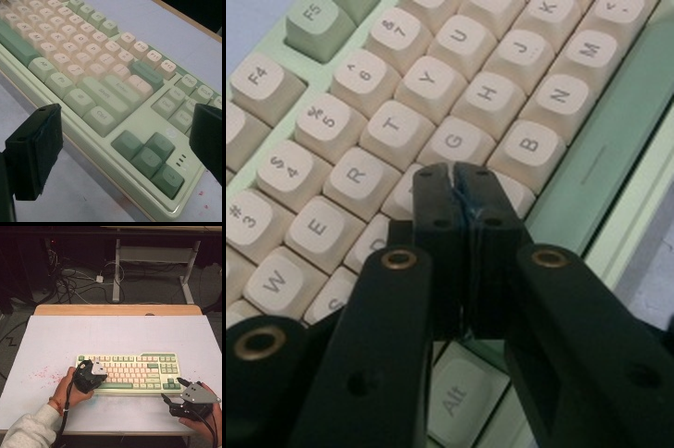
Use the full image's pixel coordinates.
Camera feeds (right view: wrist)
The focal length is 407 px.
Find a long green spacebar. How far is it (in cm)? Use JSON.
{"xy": [617, 138], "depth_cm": 11.3}
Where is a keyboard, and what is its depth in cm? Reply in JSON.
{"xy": [340, 150], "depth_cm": 12.3}
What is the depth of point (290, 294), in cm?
10.9
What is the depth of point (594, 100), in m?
0.122
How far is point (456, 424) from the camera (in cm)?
9.4
